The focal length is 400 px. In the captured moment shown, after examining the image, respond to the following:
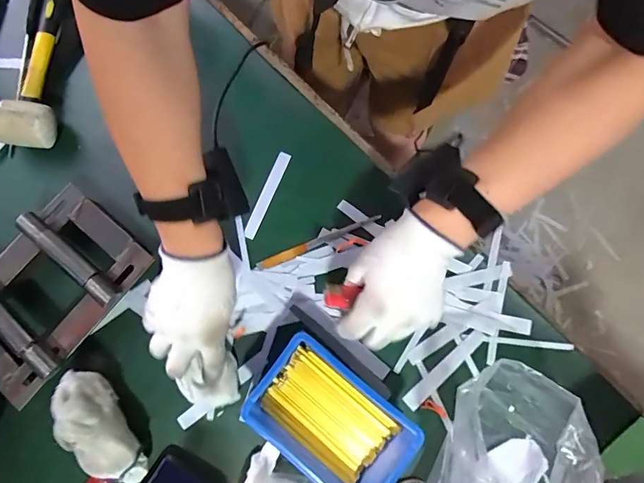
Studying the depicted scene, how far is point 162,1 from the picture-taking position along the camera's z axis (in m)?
0.244

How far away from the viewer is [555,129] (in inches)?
12.02

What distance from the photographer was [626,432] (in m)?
0.479

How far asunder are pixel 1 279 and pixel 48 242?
6.4cm

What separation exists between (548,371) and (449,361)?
104 millimetres

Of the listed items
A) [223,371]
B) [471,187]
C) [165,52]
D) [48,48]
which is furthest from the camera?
[48,48]

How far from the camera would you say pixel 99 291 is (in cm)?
38.7

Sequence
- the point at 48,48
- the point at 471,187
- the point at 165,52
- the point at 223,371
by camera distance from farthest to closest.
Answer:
the point at 48,48 > the point at 223,371 > the point at 471,187 > the point at 165,52

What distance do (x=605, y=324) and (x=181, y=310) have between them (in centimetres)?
137.9

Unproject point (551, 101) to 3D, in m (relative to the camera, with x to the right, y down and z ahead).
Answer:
(0.164, -0.103, 0.308)

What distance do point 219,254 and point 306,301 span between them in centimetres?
13.7

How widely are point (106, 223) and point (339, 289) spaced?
0.264m

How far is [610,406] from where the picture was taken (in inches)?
18.98

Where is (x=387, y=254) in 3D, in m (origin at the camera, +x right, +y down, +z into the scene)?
(0.053, 0.009, 0.359)

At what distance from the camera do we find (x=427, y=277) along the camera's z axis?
351mm

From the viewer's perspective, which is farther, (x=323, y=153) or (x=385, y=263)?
(x=323, y=153)

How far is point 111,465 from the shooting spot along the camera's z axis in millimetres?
378

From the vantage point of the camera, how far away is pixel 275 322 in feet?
1.477

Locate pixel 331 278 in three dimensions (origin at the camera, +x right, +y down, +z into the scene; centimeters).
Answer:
(0.7, 4.0, 46.0)

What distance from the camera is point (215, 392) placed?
41.4 cm

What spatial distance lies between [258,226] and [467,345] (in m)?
0.260

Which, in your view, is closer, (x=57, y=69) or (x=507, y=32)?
(x=57, y=69)

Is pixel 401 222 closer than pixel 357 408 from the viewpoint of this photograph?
Yes
